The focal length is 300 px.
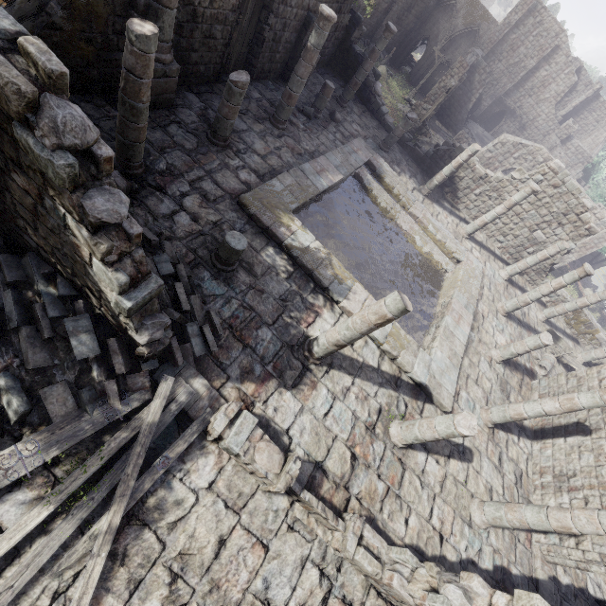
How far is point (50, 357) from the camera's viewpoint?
5.01m

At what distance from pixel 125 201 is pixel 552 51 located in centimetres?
5147

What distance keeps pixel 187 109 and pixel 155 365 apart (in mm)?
8892

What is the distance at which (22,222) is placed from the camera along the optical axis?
4.76m

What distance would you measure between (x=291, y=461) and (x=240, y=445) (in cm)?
105

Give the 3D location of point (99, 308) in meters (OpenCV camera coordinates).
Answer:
(-3.54, 0.09, 5.28)

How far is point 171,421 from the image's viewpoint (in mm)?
5863

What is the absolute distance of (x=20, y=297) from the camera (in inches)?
199

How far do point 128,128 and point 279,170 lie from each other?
214 inches

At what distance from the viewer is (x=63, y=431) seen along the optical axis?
4.89 metres

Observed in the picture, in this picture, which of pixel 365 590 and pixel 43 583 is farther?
pixel 365 590

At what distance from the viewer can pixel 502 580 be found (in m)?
8.34

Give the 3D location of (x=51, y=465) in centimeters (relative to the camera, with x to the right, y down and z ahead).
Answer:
(-394, 255, 475)

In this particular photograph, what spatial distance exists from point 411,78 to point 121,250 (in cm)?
5114

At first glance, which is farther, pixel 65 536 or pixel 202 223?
pixel 202 223

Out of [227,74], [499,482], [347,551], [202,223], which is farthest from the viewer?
[227,74]

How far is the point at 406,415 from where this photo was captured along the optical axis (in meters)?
9.22

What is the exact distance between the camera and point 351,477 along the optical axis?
7.37 metres

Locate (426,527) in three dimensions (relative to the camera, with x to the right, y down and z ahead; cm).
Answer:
(320, 583, 786)

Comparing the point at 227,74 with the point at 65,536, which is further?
the point at 227,74

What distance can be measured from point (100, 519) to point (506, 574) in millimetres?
10535

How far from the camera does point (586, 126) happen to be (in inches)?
1708

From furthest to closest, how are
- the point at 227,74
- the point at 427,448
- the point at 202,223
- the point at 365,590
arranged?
the point at 227,74 → the point at 427,448 → the point at 202,223 → the point at 365,590
